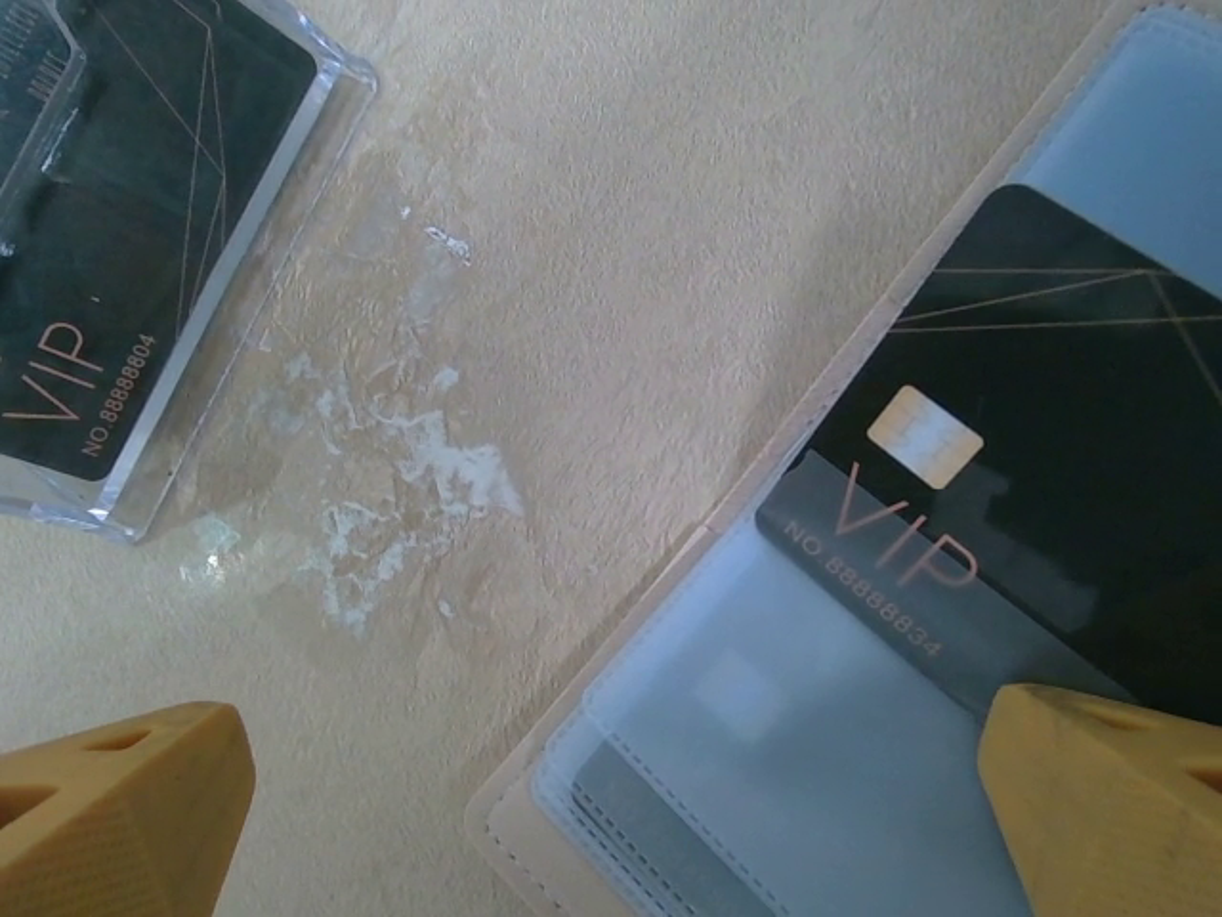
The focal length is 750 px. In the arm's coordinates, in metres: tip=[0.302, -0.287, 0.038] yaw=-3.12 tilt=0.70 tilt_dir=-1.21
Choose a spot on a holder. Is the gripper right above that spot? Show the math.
Holder: at (764, 746)
Going straight down, the gripper lands at: (644, 705)
Error right in the image ≈ 0.018 m
Error up in the image ≈ -0.005 m
Image right, in the arm's axes = (cos(yaw), sin(yaw)) = (cos(-3.12), sin(-3.12)) = (-1.000, -0.022)
Image up, in the arm's axes = (-sin(yaw), cos(yaw)) = (0.022, -1.000)
Move = error right × image right + error up × image up = 0.018 × (-1.000, -0.022) + (-0.005) × (0.022, -1.000) = (-0.018, 0.005) m
New position = tip + move = (0.302, -0.287) + (-0.018, 0.005) = (0.284, -0.282) m
Length of the move = √((-0.018)² + 0.005²) = 0.019 m
Lined up (within 0.02 m)? 0.019 < 0.02, so yes
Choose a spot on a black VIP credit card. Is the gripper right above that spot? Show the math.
Black VIP credit card: at (1032, 440)
Going straight down, the gripper lands at: (644, 705)
Error right in the image ≈ 0.055 m
Error up in the image ≈ 0.036 m
Image right, in the arm's axes = (cos(yaw), sin(yaw)) = (cos(-3.12), sin(-3.12)) = (-1.000, -0.022)
Image up, in the arm's axes = (-sin(yaw), cos(yaw)) = (0.022, -1.000)
Move = error right × image right + error up × image up = 0.055 × (-1.000, -0.022) + 0.036 × (0.022, -1.000) = (-0.054, -0.037) m
New position = tip + move = (0.302, -0.287) + (-0.054, -0.037) = (0.248, -0.324) m
Length of the move = √((-0.054)² + (-0.037)²) = 0.065 m
Lined up (within 0.02 m)? 0.065 ≥ 0.02, so no
